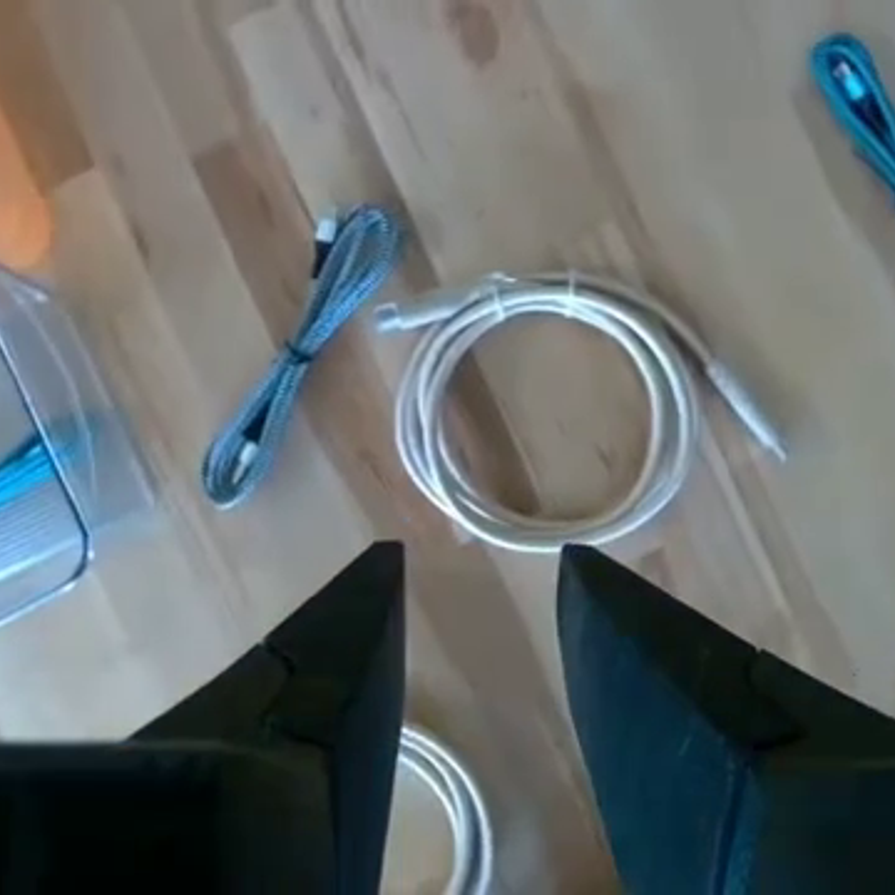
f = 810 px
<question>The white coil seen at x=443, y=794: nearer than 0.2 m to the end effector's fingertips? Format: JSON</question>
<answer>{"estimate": false}</answer>
